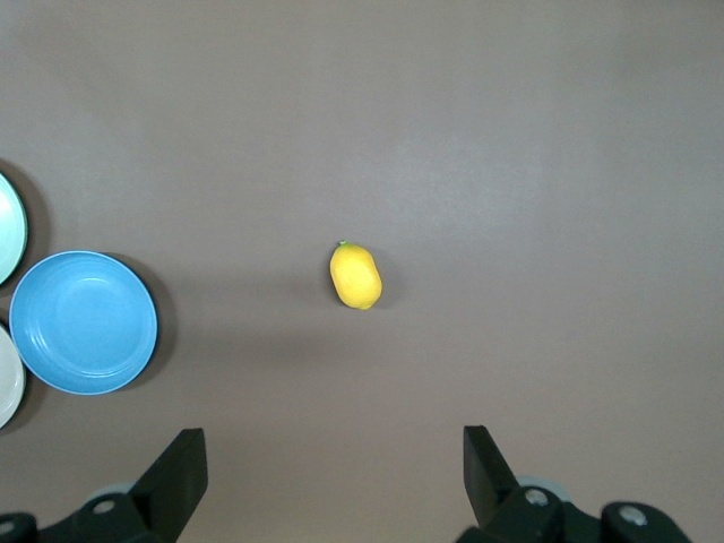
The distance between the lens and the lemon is 54.0 centimeters.
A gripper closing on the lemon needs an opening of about 5.5 centimeters.
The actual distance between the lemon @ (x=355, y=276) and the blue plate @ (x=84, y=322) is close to 38.1 centimeters.
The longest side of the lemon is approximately 9.2 centimeters.
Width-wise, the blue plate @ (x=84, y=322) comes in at 18.8 centimeters.
